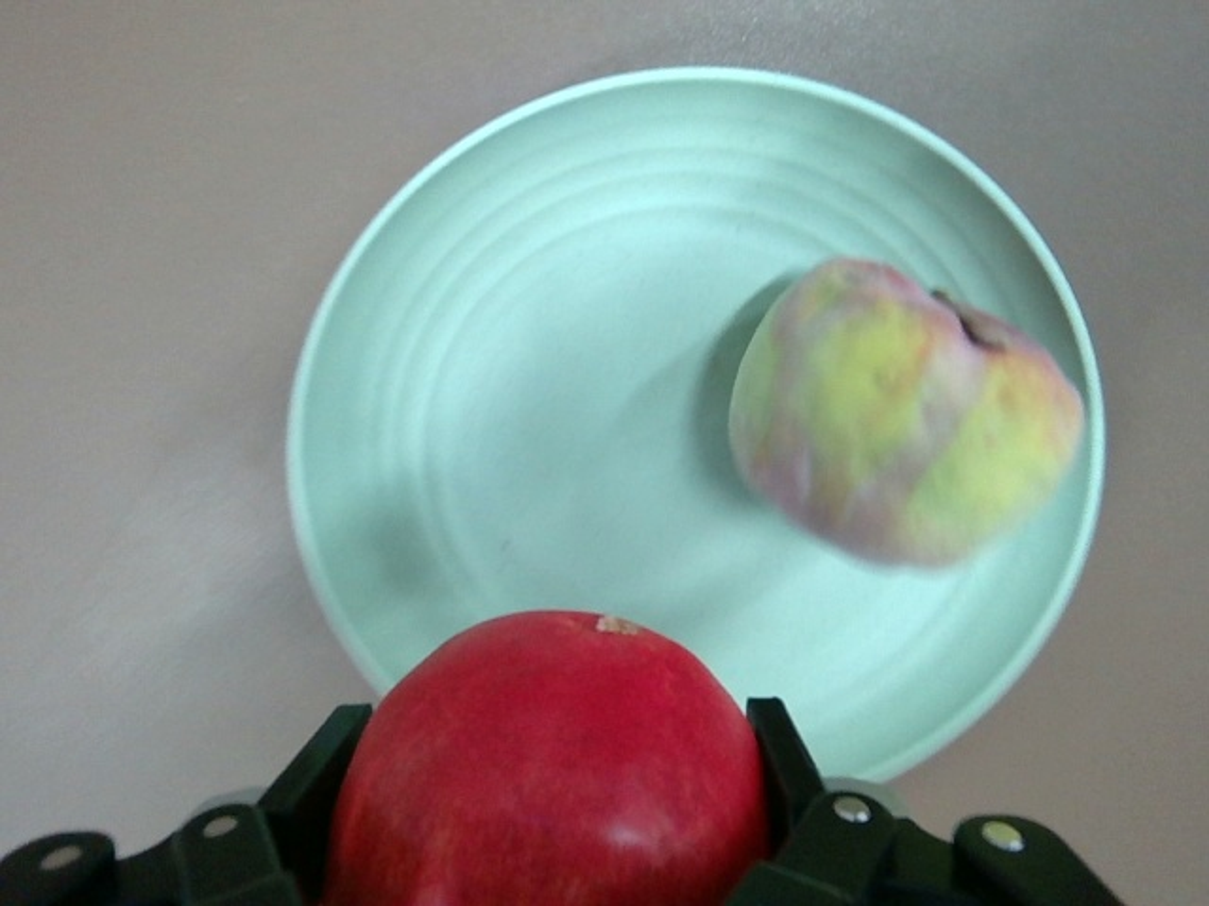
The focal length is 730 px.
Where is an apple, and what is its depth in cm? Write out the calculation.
Position in the image: (903, 423)
Edge pixels: (749, 348), (1048, 497)
Apparent size = sqrt((1048 - 749)^2 + (497 - 348)^2) = 334 px
Actual size: about 7.4 cm
Distance from the camera = focal length * actual size / apparent size = 730 * 7.4 / 334 = 16.2 cm
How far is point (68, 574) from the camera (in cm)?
26.0
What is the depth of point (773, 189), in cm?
20.1
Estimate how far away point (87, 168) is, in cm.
21.5
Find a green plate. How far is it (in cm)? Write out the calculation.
Position in the image: (531, 331)
Edge pixels: (310, 332), (1101, 479)
Apparent size = sqrt((1101 - 310)^2 + (479 - 332)^2) = 805 px
Actual size: about 22.7 cm
Distance from the camera = focal length * actual size / apparent size = 730 * 22.7 / 805 = 20.6 cm
